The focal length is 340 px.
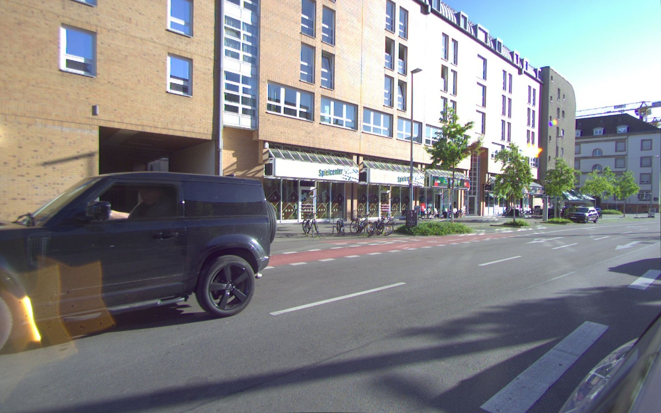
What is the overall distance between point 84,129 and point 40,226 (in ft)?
42.0

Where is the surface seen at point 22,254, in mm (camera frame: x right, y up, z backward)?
(-2899, -479, -3260)

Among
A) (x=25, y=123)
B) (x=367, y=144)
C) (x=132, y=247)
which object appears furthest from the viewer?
(x=367, y=144)

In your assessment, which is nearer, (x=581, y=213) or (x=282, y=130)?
(x=282, y=130)

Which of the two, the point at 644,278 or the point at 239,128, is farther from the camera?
the point at 239,128

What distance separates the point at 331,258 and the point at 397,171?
1756cm

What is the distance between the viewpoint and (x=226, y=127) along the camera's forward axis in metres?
18.3

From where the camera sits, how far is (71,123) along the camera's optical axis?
44.2 ft

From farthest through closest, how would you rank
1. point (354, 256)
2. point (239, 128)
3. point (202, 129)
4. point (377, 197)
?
1. point (377, 197)
2. point (239, 128)
3. point (202, 129)
4. point (354, 256)

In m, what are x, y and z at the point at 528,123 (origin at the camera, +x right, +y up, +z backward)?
(25.73, 9.65, -43.44)

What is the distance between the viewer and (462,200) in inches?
1365

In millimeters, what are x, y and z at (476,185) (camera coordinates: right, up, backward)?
(16784, 1825, -38212)

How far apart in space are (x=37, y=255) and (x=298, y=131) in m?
17.8

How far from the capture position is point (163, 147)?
843 inches

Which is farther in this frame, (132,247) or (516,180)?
(516,180)

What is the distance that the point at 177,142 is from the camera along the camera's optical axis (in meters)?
19.1

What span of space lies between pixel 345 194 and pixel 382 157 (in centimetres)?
489

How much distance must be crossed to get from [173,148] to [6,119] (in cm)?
954

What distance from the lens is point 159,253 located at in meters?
4.05

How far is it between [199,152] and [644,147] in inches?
3293

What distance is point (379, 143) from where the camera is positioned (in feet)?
82.7

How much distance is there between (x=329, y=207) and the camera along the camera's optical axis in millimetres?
23564

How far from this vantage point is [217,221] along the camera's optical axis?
470 centimetres
